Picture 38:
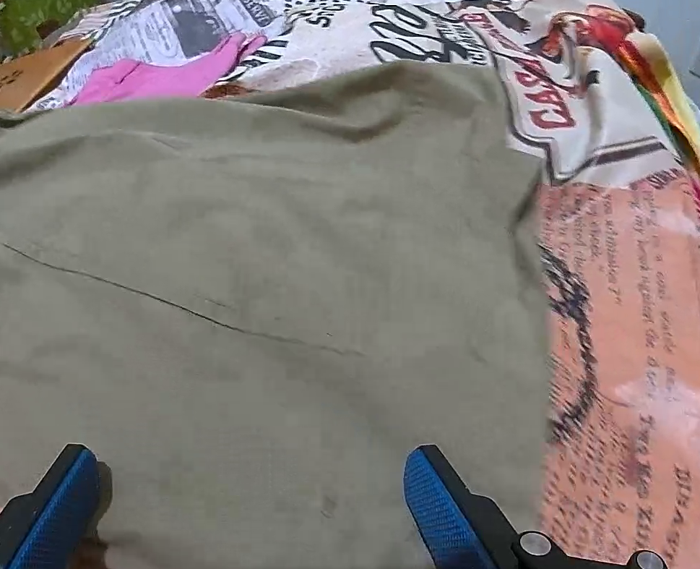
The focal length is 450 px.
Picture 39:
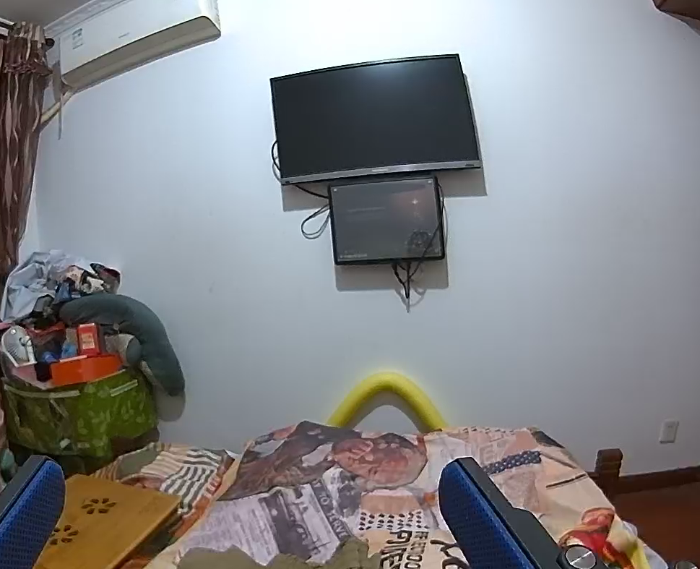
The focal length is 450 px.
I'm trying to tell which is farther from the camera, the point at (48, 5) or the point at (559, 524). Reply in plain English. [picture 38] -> Probably the point at (48, 5).
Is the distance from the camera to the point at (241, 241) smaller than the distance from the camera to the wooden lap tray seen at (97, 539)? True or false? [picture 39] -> False
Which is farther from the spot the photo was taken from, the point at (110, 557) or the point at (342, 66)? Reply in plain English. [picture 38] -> My answer is the point at (342, 66).
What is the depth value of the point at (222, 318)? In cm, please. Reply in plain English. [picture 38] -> 13.6 cm or so.
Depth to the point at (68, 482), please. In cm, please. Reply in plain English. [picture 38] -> Roughly 7.3 cm.
